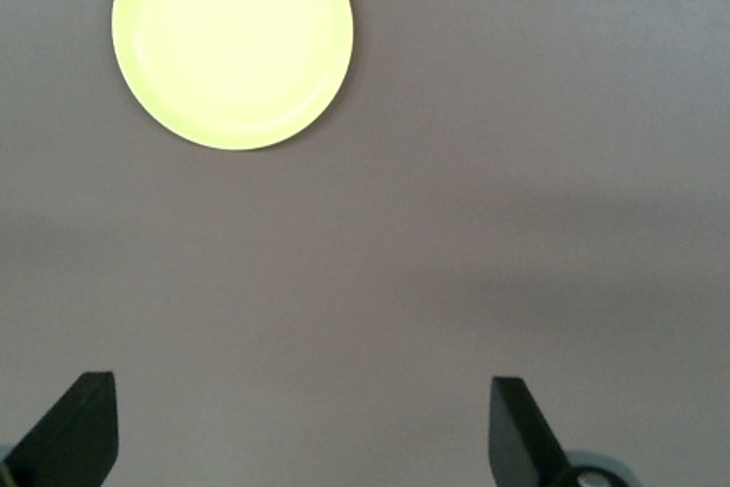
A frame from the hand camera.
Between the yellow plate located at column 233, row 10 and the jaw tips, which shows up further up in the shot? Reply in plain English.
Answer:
The yellow plate located at column 233, row 10 is further up in the shot.
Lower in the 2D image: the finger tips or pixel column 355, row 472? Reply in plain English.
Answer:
Pixel column 355, row 472 is lower in the 2D image.
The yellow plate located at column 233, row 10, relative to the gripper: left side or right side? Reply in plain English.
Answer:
With respect to the fingers, the yellow plate is located on the left.
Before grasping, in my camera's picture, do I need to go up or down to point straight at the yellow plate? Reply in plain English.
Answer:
To be aimed dead at the yellow plate, I should move in my camera view up.
